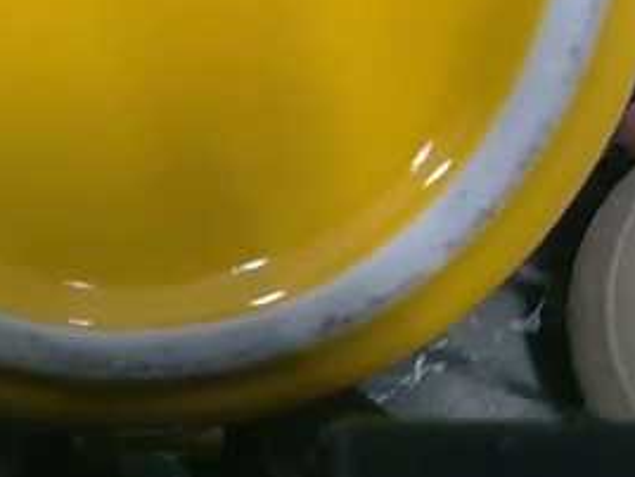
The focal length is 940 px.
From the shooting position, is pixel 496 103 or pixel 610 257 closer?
pixel 496 103

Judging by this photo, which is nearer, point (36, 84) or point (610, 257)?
point (36, 84)

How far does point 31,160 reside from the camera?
6.9 cm

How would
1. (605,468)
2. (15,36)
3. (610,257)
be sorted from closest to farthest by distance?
1. (605,468)
2. (15,36)
3. (610,257)

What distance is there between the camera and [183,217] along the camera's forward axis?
71mm

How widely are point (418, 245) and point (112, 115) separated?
0.025 m

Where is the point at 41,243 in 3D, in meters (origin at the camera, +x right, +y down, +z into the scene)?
(-0.021, 0.000, 0.069)

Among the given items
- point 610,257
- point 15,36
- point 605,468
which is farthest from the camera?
point 610,257

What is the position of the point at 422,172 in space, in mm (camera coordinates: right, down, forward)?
(8, -5, 71)

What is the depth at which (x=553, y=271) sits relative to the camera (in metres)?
0.290

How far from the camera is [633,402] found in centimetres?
20.9

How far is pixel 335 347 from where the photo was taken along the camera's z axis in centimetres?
7.1

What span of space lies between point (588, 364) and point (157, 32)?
17.7 centimetres

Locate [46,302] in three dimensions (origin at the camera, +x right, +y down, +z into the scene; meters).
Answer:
(-0.020, 0.005, 0.068)

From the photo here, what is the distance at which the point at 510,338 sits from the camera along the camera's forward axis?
28.9 cm

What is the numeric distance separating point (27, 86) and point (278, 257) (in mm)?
23

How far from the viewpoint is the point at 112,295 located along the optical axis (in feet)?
0.230

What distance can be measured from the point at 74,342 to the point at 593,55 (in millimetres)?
44

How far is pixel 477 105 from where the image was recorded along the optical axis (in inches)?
2.78

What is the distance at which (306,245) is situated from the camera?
7.2 centimetres

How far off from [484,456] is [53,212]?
44mm

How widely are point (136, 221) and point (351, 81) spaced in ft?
0.064
